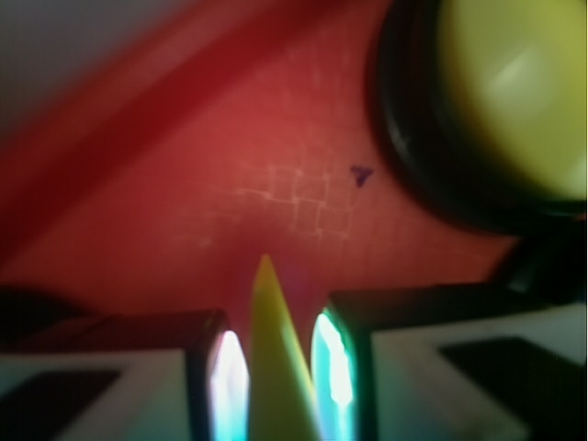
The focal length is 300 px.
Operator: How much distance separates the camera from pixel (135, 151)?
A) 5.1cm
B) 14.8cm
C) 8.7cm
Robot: C)
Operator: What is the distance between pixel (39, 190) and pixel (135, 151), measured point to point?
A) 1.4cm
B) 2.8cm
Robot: B)
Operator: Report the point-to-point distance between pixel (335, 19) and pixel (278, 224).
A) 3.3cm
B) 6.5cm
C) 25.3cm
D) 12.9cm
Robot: B)
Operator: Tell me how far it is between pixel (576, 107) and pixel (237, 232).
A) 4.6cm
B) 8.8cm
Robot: B)
